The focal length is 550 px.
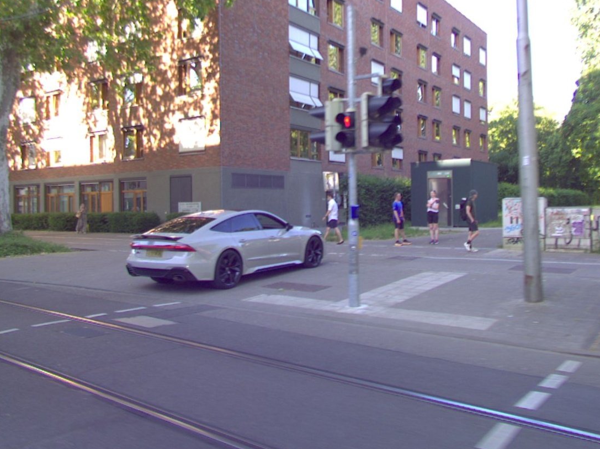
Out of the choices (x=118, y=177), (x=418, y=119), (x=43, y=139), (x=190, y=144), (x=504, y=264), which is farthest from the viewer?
(x=418, y=119)

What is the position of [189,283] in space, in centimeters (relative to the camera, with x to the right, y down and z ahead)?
(-192, 100, 973)

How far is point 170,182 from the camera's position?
30142 mm

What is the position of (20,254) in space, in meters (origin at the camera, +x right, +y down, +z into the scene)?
(-8.61, 0.89, 17.31)

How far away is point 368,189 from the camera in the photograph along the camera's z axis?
78.2 ft

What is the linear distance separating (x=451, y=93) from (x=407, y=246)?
39.6 meters

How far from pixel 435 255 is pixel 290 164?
18.3 metres

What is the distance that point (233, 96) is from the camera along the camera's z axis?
94.2 feet

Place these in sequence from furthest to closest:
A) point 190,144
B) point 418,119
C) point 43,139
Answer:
point 418,119 → point 43,139 → point 190,144

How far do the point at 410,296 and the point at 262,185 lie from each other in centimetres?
2192

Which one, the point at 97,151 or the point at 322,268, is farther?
the point at 97,151

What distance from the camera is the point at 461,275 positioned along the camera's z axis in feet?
37.0

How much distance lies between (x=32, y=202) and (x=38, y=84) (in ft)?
26.5

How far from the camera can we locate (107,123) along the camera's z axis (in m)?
33.3

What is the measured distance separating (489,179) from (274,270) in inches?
641

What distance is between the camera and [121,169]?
3267cm

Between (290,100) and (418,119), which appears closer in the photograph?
(290,100)

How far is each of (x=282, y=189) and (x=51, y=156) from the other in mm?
16610

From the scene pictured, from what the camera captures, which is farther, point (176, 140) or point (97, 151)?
point (97, 151)

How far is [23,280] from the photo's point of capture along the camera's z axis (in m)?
12.7

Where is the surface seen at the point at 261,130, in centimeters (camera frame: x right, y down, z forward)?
(-210, -510, 3055)

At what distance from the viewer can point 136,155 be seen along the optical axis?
31897 millimetres

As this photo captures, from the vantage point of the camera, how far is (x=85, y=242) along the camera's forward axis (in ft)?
88.7
